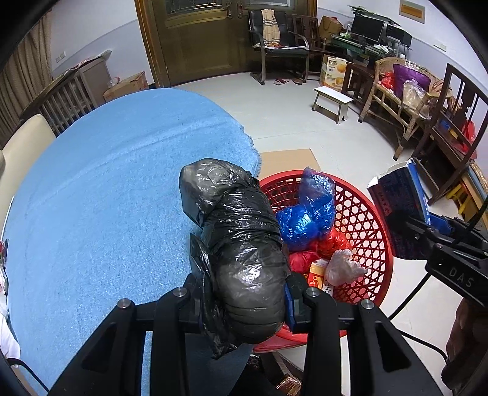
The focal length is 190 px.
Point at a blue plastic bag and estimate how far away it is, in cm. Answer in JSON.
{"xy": [299, 228], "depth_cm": 26.9}
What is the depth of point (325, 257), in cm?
30.5
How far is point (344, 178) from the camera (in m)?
0.989
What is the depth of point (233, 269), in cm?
8.0
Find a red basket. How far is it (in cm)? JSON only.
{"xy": [356, 216], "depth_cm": 28.5}
